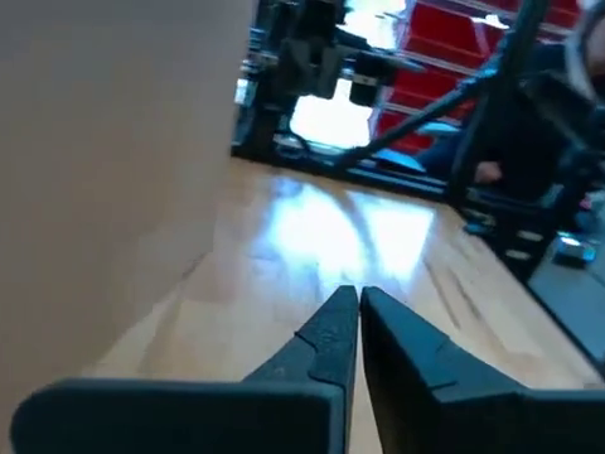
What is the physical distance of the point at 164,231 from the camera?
0.297 metres

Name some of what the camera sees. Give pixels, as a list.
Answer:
- box wall (62,189)

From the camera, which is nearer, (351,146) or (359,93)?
(359,93)

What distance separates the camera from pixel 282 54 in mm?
474

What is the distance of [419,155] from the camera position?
2.537ft

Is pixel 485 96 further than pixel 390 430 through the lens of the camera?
Yes

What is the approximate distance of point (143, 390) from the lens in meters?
0.036

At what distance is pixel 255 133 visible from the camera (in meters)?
0.668

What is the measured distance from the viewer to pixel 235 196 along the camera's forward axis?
1.712ft

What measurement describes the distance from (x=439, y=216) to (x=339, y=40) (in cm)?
31.5

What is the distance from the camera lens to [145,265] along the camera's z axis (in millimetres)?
283

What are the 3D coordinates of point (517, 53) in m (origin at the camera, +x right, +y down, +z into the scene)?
(0.330, -0.266, 0.612)

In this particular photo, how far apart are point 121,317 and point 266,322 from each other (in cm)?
10.9

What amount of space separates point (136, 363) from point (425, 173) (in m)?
0.626

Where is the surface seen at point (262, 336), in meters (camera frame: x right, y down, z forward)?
(-0.030, 0.084, 0.315)

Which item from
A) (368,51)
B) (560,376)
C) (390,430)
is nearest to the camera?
(390,430)

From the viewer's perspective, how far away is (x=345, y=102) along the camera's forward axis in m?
0.518

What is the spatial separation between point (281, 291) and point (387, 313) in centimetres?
29.1
